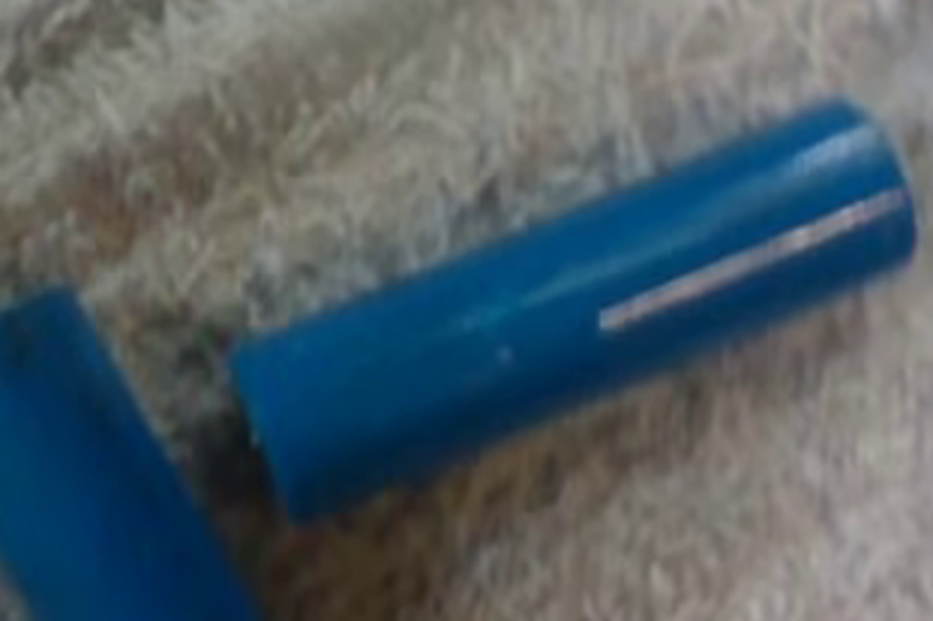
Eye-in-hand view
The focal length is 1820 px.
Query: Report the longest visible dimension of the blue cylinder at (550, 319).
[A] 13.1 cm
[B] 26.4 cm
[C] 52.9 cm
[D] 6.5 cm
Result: D
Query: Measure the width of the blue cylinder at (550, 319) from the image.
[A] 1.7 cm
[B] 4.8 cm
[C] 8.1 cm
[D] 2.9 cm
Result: A
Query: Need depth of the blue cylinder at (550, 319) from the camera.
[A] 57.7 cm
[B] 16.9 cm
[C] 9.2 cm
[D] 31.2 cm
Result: B
